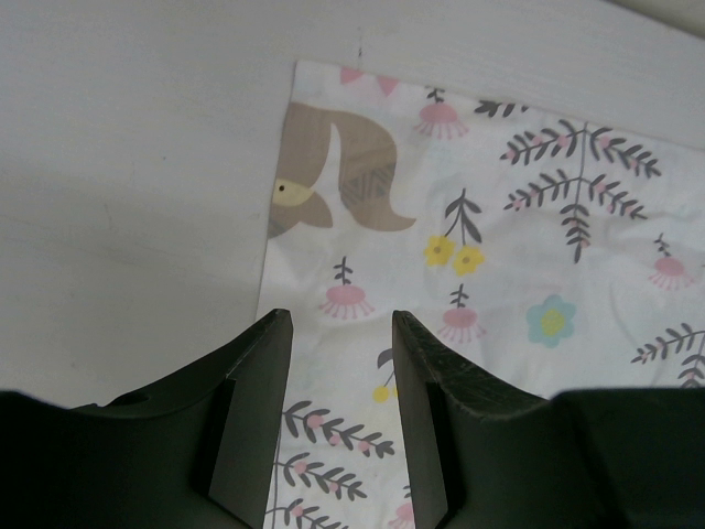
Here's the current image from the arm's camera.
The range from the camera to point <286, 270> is 0.20 meters.
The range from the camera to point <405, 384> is 0.11 meters.
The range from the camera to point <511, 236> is 0.21 meters.
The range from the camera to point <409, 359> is 0.10 meters.
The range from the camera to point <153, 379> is 0.19 meters.
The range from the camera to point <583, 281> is 0.21 meters.
